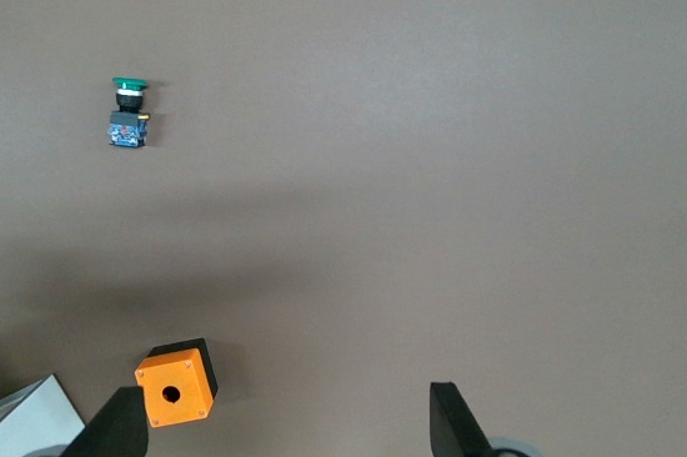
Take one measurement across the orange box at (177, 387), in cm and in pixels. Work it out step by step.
Physical size ≈ 9.5 cm
Edge pixels: (169, 345), (184, 421)
Size in pixels = √((184 − 169)² + (421 − 345)²) = 77 px
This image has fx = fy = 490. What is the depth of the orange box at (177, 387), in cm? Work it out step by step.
Depth = focal length × physical size ÷ size in pixels = 490 × 9.5 ÷ 77 = 60.5 cm
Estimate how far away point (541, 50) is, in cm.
56.4
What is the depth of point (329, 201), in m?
0.599
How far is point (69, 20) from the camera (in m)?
0.566
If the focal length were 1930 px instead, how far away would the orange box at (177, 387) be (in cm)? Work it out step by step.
Depth = focal length × physical size ÷ size in pixels = 1930 × 9.5 ÷ 77 = 238.1 cm
